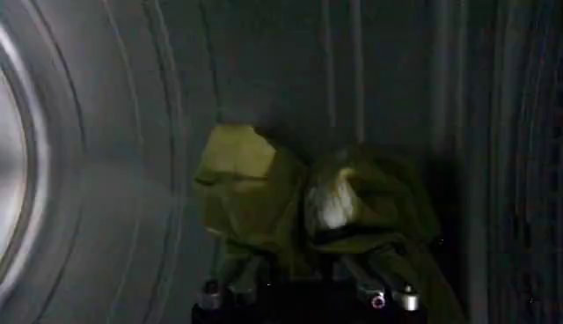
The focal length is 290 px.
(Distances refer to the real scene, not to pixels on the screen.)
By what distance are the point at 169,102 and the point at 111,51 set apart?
4.5 centimetres

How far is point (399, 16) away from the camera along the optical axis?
0.532 ft

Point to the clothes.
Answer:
(289, 202)

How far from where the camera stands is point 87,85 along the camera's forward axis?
0.181m

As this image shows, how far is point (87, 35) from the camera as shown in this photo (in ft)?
0.563

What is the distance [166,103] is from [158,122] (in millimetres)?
14

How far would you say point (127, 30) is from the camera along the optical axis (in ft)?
0.558

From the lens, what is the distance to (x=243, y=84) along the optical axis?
0.176 m

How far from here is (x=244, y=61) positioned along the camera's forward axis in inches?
6.78

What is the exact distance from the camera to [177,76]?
0.578 feet

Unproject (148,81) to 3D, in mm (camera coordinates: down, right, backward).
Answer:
(-52, -83, -178)

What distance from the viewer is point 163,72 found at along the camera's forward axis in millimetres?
176

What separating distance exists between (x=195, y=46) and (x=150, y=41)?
2.7 cm

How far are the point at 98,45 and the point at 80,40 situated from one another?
11 mm

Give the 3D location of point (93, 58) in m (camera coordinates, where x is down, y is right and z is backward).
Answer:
(-0.065, -0.115, -0.176)
